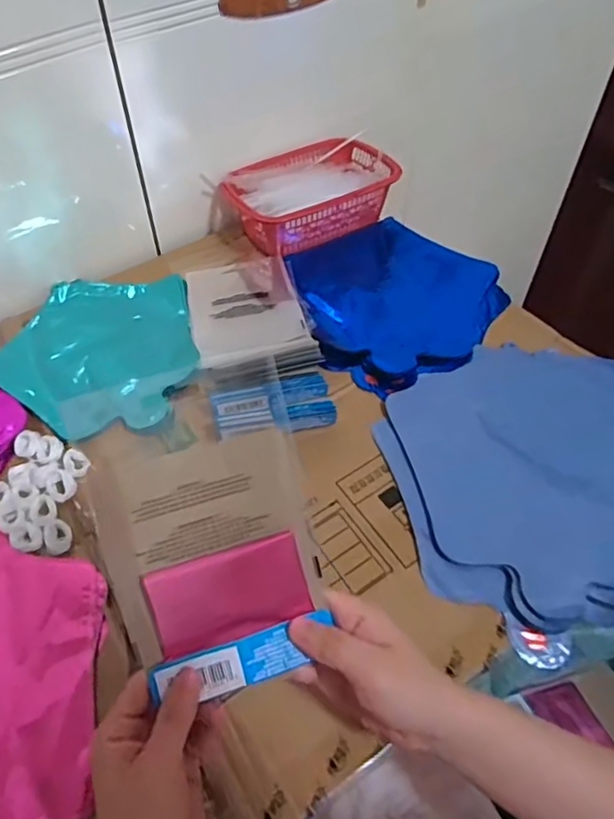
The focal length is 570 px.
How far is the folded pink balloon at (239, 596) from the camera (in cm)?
33.1
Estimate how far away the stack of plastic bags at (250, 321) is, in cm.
66.3
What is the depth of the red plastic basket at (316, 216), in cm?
77.0
